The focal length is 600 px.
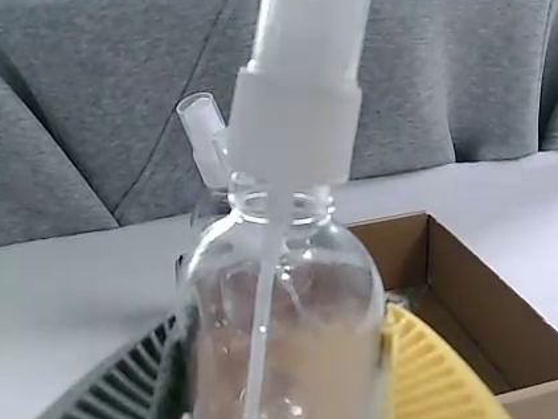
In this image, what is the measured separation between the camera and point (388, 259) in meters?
0.355

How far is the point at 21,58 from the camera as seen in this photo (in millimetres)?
363

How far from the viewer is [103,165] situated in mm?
424

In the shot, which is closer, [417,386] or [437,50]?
[417,386]

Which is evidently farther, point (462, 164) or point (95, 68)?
point (462, 164)

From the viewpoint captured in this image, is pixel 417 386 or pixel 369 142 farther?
pixel 369 142

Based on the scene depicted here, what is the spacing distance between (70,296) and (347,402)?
338mm

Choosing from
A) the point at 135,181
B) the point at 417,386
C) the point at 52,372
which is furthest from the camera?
the point at 135,181

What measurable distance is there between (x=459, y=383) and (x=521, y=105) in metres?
0.417

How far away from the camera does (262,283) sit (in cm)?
9.7

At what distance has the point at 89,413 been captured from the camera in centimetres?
8.9

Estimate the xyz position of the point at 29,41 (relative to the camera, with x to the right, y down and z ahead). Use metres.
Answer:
(-0.150, -0.101, 0.356)

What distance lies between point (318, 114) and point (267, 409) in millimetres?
51

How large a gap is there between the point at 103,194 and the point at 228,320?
361 mm

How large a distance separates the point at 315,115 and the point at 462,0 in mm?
359

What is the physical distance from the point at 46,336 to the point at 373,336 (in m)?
0.315

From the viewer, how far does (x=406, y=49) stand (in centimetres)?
41.5

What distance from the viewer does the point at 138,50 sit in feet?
1.221

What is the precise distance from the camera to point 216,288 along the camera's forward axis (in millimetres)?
102

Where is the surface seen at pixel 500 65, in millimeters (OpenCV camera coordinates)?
(163, -106, 441)

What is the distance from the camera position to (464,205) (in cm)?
45.9

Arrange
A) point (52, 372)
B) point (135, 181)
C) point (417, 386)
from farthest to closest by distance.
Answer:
point (135, 181) → point (52, 372) → point (417, 386)

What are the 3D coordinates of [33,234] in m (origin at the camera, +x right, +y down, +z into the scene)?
(-0.182, 0.019, 0.442)
